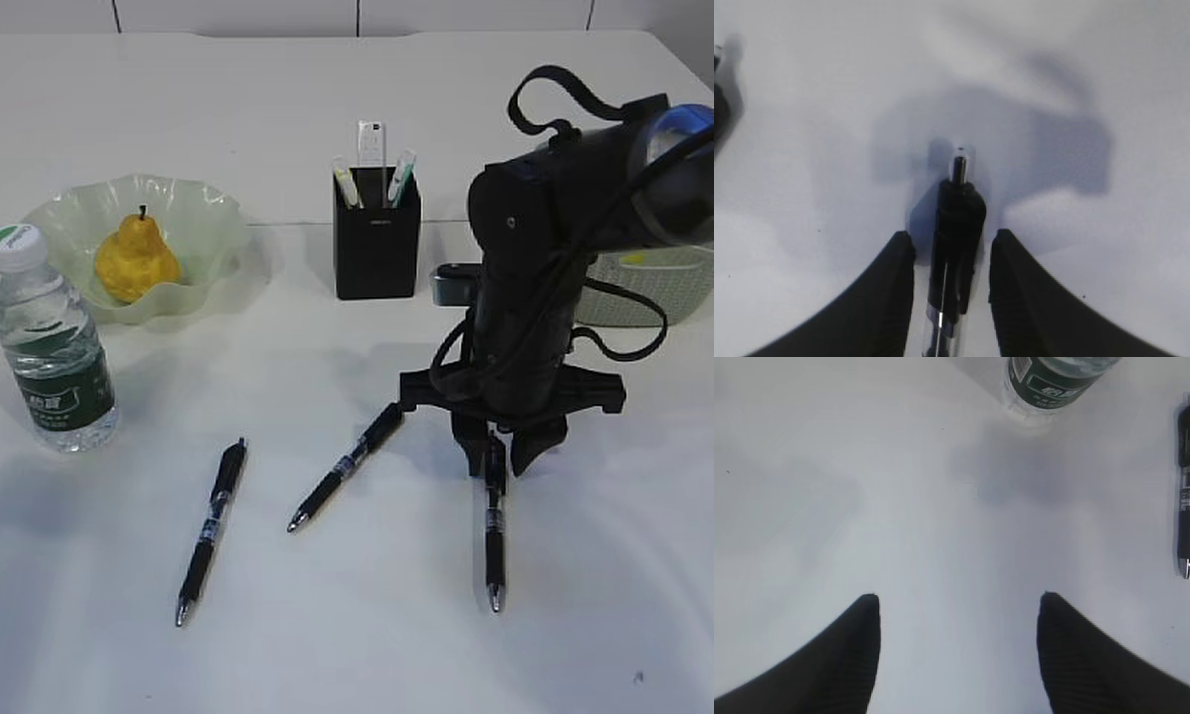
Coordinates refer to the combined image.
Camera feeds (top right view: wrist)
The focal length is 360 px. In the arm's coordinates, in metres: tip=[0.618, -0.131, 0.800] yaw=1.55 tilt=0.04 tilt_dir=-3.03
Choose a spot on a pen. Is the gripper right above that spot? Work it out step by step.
Pen: at (953, 246)
Spot straight below the gripper: (949, 241)
Error right in the image ≈ 0.001 m
Error up in the image ≈ 0.001 m
Image right, in the arm's axes = (cos(yaw), sin(yaw)) = (cos(1.55), sin(1.55)) = (0.021, 1.000)
Image up, in the arm's axes = (-sin(yaw), cos(yaw)) = (-1.000, 0.021)
Move = error right * image right + error up * image up = 0.001 * (0.021, 1.000) + 0.001 * (-1.000, 0.021) = (-0.001, 0.001) m
New position = tip + move = (0.618, -0.131) + (-0.001, 0.001) = (0.617, -0.130) m
Length of the move = sqrt((-0.001)^2 + 0.001^2) = 0.001 m
Lined up (within 0.02 m)? 0.001 < 0.02, so yes
